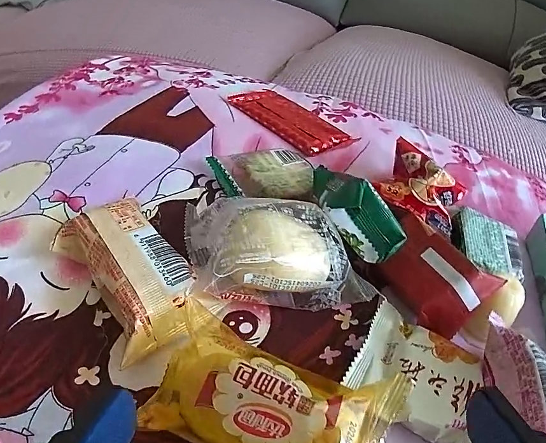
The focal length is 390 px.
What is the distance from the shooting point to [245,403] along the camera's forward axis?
0.126 metres

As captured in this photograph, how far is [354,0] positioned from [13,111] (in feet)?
2.793

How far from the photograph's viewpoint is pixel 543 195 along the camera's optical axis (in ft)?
1.139

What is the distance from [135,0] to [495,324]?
912 millimetres

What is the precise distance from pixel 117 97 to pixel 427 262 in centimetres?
31.4

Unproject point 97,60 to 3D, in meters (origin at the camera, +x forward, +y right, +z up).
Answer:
(0.416, -0.213, 0.202)

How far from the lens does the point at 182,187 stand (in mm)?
263

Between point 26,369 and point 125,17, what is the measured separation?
702 mm

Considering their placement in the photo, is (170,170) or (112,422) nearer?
(112,422)

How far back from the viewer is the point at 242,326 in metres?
0.200

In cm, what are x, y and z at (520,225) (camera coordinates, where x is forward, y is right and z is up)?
(30.2, 22.1, 0.3)

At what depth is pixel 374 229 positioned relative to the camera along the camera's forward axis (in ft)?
0.661

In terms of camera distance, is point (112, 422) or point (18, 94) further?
point (18, 94)

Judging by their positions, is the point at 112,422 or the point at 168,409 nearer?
the point at 112,422

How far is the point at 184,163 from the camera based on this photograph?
0.279m

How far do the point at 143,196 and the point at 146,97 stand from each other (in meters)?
0.149

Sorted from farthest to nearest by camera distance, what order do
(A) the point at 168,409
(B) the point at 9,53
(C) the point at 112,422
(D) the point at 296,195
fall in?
(B) the point at 9,53 → (D) the point at 296,195 → (A) the point at 168,409 → (C) the point at 112,422

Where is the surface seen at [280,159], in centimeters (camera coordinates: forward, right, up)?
(28.1, 0.5, 4.5)

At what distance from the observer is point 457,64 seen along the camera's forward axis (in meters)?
0.638

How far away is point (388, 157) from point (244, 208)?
0.195 m

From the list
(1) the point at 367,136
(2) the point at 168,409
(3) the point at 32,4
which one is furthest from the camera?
(3) the point at 32,4

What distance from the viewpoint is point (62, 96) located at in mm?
340

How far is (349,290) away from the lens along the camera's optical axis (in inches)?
7.43
